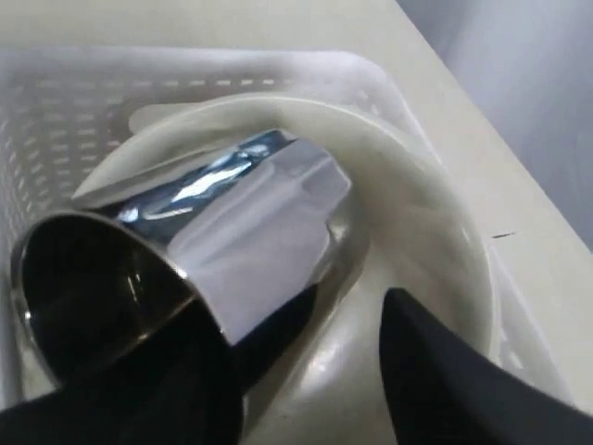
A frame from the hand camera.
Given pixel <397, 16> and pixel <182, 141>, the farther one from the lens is pixel <397, 16>.
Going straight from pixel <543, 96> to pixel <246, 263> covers 62 centimetres.
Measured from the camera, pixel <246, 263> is 10 centimetres away.
